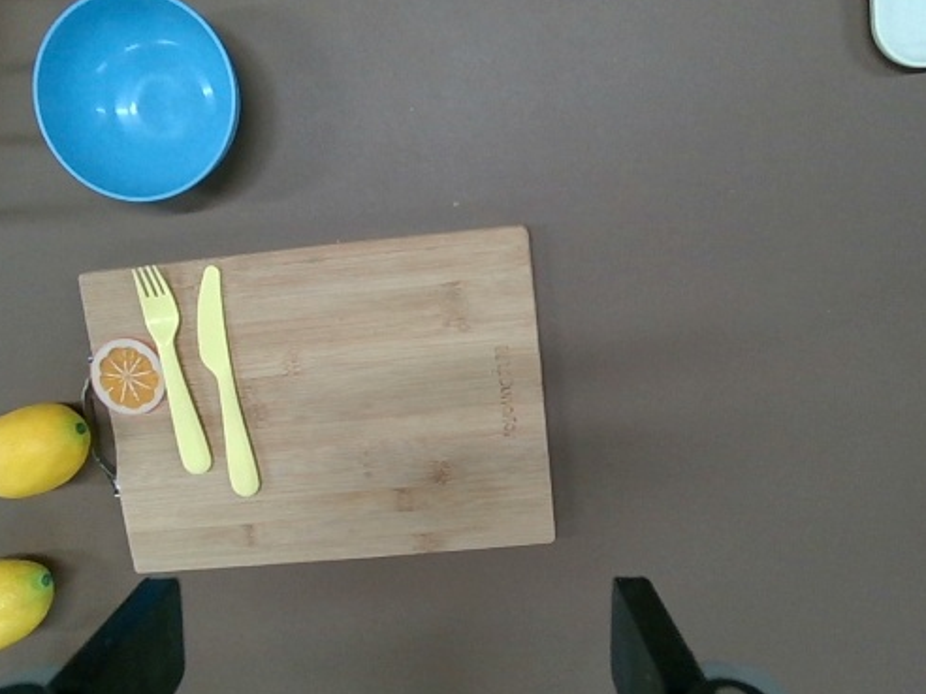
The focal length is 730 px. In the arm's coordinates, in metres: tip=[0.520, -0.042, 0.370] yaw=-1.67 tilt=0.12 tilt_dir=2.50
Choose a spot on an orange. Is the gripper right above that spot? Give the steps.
Orange: at (127, 371)
Spot straight below the gripper: (463, 306)
Gap right in the image: about -0.250 m
Gap up in the image: about -0.046 m
Image right, in the arm's axes = (cos(yaw), sin(yaw)) = (cos(-1.67), sin(-1.67)) = (-0.099, -0.995)
Image up, in the arm's axes = (-sin(yaw), cos(yaw)) = (0.995, -0.099)
Move = gap right * image right + gap up * image up = -0.250 * (-0.099, -0.995) + (-0.046) * (0.995, -0.099) = (-0.021, 0.253) m
Goal = tip + move = (0.520, -0.042) + (-0.021, 0.253) = (0.499, 0.211) m
Distance to move = sqrt((-0.021)^2 + 0.253^2) = 0.254 m
Lined up (within 0.02 m)? 0.254 >= 0.02, so no
